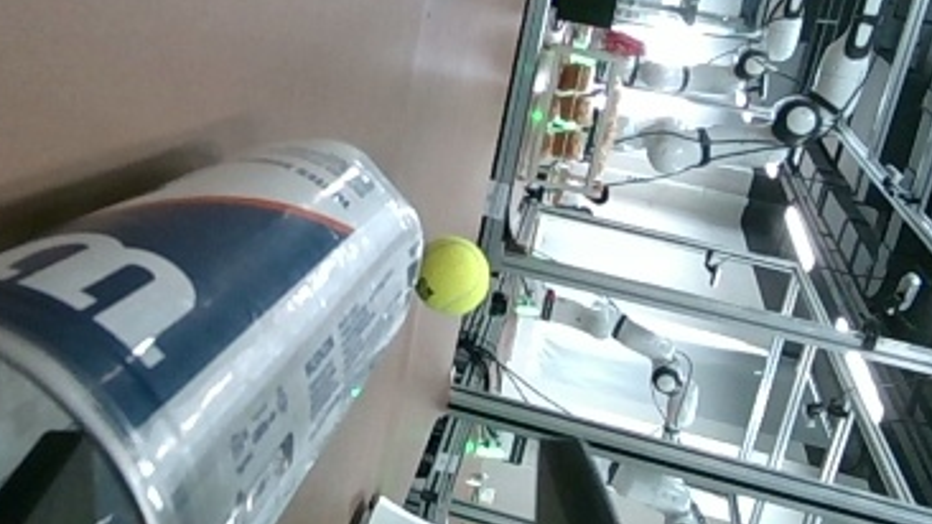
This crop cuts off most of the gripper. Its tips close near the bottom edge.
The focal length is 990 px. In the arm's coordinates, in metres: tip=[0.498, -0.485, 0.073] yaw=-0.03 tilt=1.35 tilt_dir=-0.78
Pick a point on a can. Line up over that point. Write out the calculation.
Can: at (202, 324)
Going straight down, the gripper lands at: (259, 494)
Gap right in the image ≈ 0.016 m (measured parallel to the ground, though from here the point appears left of the landing spot)
Gap up in the image ≈ 0.021 m
Image right, in the arm's axes = (cos(yaw), sin(yaw)) = (cos(-0.03), sin(-0.03)) = (1.000, -0.030)
Image up, in the arm's axes = (-sin(yaw), cos(yaw)) = (0.030, 1.000)
Move = gap right × image right + gap up × image up = 0.016 × (1.000, -0.030) + 0.021 × (0.030, 1.000) = (0.017, 0.021) m
New position = tip + move = (0.498, -0.485) + (0.017, 0.021) = (0.515, -0.464) m
Distance to move = √(0.017² + 0.021²) = 0.027 m
Lined up before moving (within 0.02 m)? 0.027 ≥ 0.02, so no
